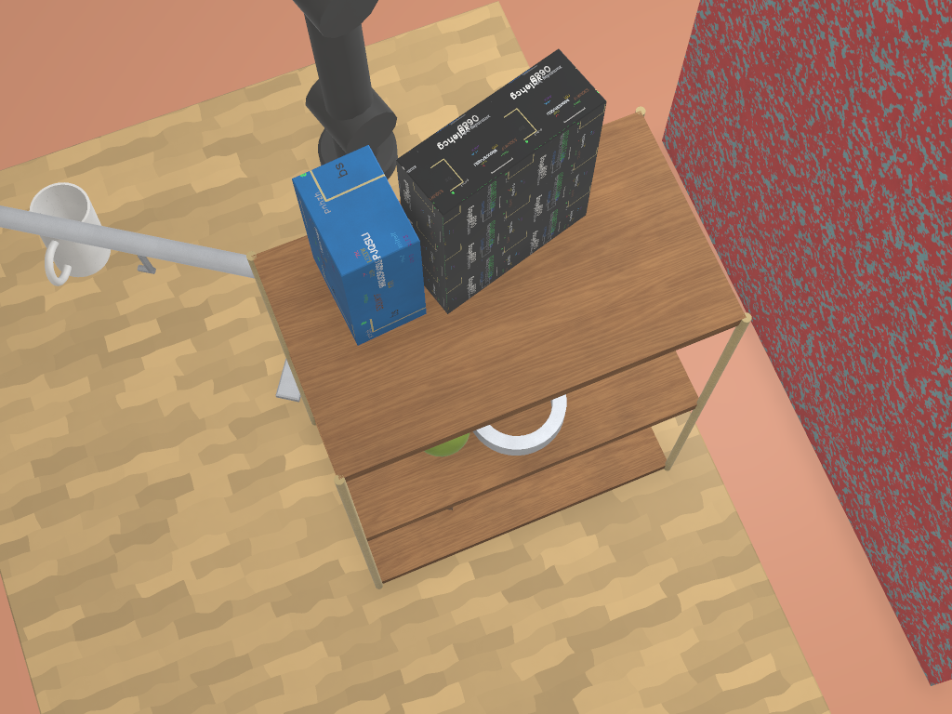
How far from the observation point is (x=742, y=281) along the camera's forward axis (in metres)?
2.467

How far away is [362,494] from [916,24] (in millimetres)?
825

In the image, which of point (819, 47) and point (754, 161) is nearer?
point (819, 47)

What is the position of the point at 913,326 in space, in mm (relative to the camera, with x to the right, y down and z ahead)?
(592, -41, 1864)

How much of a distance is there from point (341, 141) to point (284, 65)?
1031 millimetres

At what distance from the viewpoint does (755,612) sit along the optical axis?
165.6 cm

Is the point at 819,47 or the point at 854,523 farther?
the point at 854,523

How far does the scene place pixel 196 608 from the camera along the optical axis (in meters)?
1.656

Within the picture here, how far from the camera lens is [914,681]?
229.2 cm

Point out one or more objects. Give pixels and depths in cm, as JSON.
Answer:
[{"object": "box", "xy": [502, 178], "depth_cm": 104.1}]

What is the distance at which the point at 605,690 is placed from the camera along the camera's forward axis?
5.334 feet

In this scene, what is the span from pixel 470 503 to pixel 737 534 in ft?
1.080

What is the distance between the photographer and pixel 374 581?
63.68 inches

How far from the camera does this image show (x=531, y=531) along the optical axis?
1688mm

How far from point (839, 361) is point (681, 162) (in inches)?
22.34

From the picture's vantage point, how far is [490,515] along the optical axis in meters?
1.679

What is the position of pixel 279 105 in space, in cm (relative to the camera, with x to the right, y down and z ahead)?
(-26.8, -34.3, 188.0)
